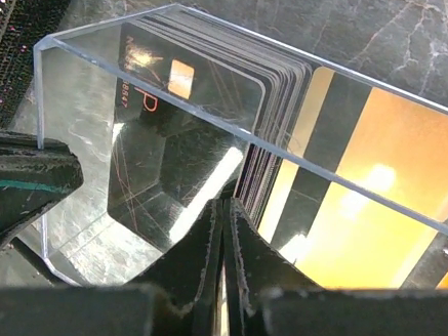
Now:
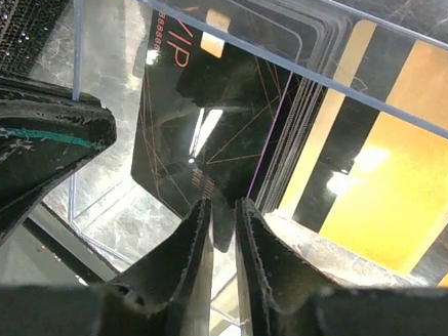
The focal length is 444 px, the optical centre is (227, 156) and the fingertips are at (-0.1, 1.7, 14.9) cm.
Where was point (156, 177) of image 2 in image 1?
[133, 213]
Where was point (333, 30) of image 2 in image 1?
[290, 79]
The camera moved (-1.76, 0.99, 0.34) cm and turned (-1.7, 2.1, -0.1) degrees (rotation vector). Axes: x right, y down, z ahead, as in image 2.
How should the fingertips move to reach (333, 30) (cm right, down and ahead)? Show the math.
In image 1: (290, 79)
Lens distortion: small
Corrected for the turn = (290, 79) rotated by (1.7, -2.1, 0.1) degrees = (274, 66)
Parallax in x = 274 - 333 = -59 px
Pixels from centre = 274 - 227 = 47 px
Depth = (focal length · move right - pixels from centre · move ahead) / parallax = (444 · (-1.76) - 47 · 0.34) / (-59) = (-781.44 - 15.98) / (-59) = -797.42 / (-59) = 13.5 cm
Right of the camera = (x - centre x) · depth / focal length = (333 - 227) · 13.5 / 444 = 3.2 cm
Down from the camera = (y - centre y) · depth / focal length = (30 - 156) · 13.5 / 444 = -3.8 cm
Offset = (right, down, depth) - fingertips = (3.2, -3.8, 13.5) - (-0.1, 1.7, 14.9) = (3.3, -5.5, -1.4) cm
Is that point where the fingertips would close? no
